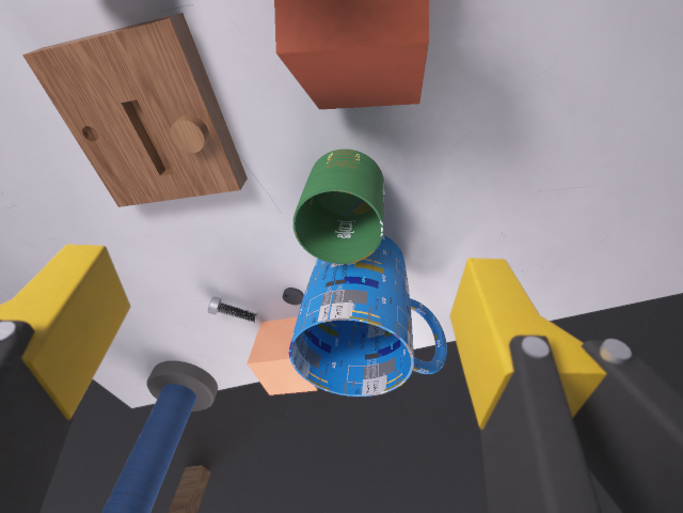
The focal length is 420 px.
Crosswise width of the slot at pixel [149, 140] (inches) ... 0.5
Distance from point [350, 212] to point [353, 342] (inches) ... 4.7
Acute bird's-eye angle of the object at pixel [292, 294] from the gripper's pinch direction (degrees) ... 14
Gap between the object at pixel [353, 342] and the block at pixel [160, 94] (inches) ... 3.5
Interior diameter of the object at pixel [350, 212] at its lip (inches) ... 2.4
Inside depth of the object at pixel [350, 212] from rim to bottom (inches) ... 2.4
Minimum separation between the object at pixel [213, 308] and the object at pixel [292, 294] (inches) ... 1.4
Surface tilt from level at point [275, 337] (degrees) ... 90
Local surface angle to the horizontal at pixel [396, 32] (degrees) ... 34
